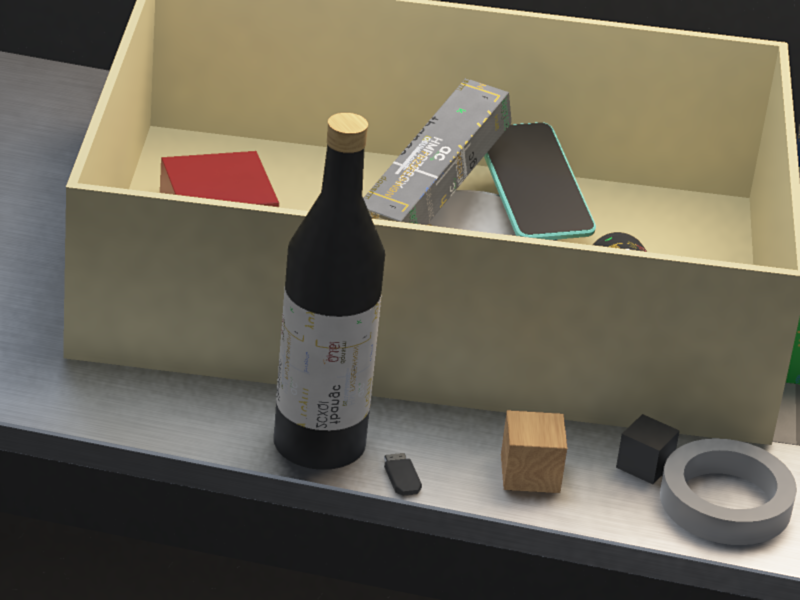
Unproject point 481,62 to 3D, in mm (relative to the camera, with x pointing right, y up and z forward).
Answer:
(77, 224, 2377)

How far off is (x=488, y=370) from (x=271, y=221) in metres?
0.22

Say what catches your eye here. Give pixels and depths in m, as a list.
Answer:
- cube (533, 451): 2.006 m

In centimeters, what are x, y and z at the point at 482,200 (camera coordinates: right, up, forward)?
(7.6, 9.2, 232.9)

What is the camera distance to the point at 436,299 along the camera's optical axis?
2058mm

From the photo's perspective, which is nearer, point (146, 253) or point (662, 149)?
point (146, 253)

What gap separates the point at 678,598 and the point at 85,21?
990mm

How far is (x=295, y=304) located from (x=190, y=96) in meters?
0.53

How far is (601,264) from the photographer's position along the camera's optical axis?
6.646 feet

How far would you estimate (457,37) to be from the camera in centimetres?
236.5

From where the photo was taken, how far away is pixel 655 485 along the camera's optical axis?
2.05 metres

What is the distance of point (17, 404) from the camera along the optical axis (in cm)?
206.5

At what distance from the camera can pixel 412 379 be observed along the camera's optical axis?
210.5 centimetres

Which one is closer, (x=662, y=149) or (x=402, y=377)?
(x=402, y=377)

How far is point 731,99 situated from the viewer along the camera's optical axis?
7.796ft

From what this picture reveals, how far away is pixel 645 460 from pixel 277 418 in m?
0.30

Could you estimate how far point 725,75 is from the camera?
236.3 cm

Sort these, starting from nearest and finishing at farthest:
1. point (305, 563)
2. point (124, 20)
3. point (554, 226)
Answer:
1. point (554, 226)
2. point (124, 20)
3. point (305, 563)
